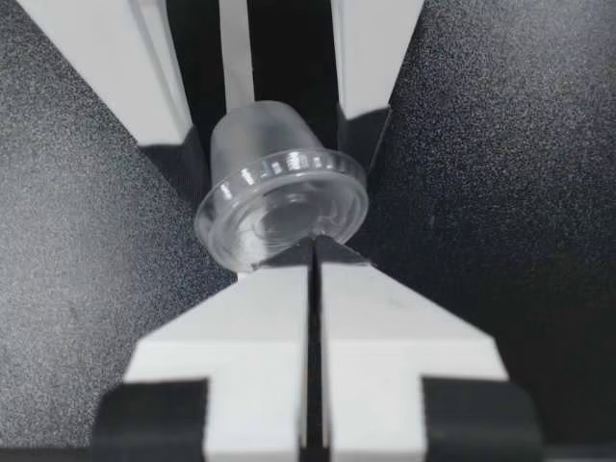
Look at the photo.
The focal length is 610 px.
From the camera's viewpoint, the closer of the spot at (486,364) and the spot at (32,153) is the spot at (486,364).
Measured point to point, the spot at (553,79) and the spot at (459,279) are 6.6cm apart.
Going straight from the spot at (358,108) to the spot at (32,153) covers 11.2cm.
